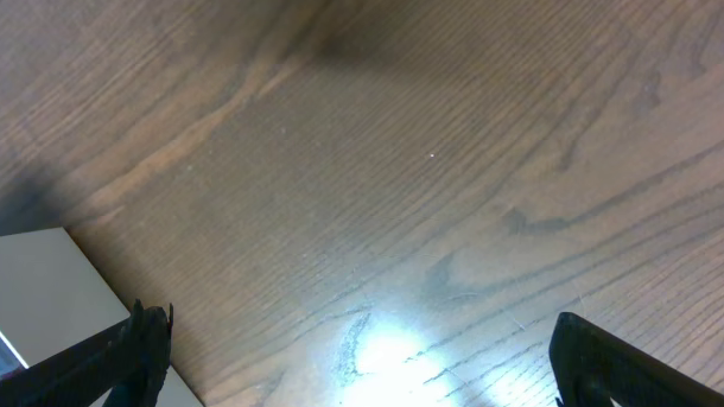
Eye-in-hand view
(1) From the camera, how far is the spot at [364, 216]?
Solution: roughly 293 millimetres
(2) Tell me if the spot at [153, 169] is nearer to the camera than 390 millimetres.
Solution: yep
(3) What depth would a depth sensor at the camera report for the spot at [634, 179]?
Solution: roughly 274 millimetres
